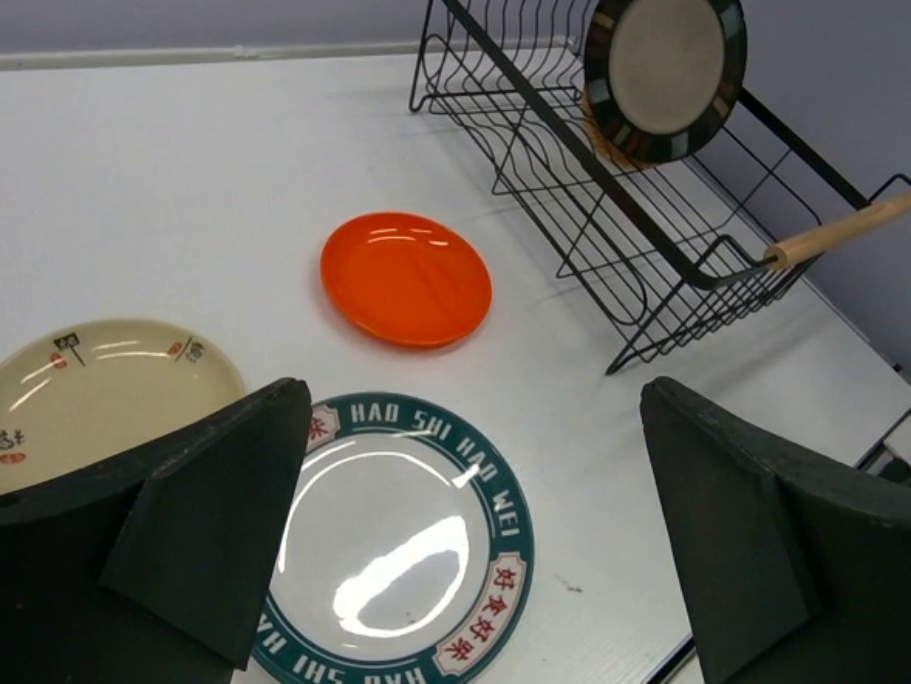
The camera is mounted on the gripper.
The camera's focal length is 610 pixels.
The dish rack at pixel x=665, y=243 lies, in relation to the plate at pixel x=404, y=574, on the right side of it in the image.
For the plate at pixel x=404, y=574 versus the dish rack at pixel x=665, y=243 in the camera frame, the vertical direction is down.
